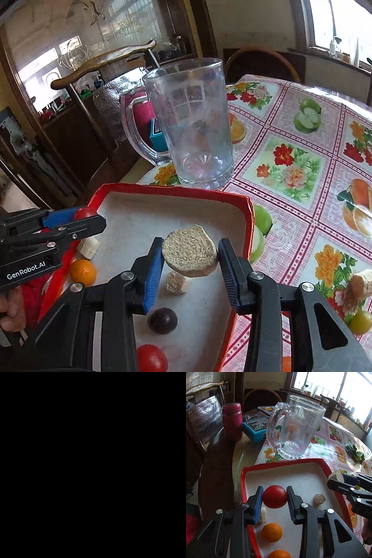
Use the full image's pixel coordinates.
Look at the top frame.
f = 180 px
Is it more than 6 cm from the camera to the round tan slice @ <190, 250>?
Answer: yes
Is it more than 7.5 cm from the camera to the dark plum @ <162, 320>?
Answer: yes
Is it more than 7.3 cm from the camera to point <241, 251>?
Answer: yes
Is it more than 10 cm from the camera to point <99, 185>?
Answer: yes
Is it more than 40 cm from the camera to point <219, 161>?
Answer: no
